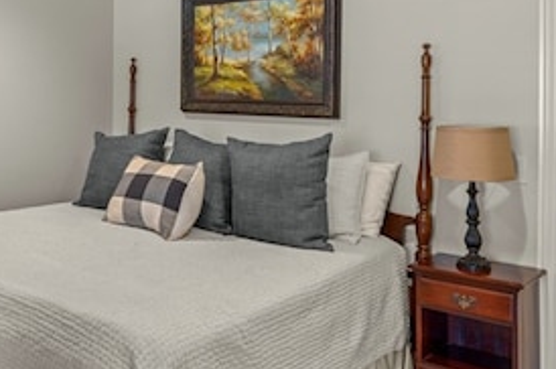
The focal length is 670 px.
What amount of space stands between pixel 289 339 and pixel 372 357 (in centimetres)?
70

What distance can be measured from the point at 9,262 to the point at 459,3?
2.38m

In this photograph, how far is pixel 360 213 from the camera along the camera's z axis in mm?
3340

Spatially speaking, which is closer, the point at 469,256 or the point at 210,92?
the point at 469,256

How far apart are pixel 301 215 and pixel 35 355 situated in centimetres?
147

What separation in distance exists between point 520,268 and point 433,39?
1.13 m

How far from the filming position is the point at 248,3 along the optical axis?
3923mm

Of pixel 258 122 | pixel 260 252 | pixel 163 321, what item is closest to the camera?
pixel 163 321

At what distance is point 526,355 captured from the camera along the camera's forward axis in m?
3.06

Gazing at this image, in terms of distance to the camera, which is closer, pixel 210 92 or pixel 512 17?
pixel 512 17

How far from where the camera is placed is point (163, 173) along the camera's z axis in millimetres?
3285

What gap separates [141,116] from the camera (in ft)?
14.8

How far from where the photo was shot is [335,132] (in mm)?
3736

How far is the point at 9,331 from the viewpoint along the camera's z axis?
201 cm

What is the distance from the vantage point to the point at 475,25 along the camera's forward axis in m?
3.32

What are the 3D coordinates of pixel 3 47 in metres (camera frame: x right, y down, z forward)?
(-1.67, -0.84, 3.79)

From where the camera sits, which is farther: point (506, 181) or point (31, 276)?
point (506, 181)

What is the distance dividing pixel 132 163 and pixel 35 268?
1239mm

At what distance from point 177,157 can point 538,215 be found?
170 centimetres

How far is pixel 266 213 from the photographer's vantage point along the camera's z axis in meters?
3.14

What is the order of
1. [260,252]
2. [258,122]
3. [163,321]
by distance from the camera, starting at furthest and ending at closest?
[258,122] → [260,252] → [163,321]

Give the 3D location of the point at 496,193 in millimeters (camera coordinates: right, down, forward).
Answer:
(953, 36, 3314)

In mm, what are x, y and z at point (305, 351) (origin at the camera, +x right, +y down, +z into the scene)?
(79, 584, 2430)
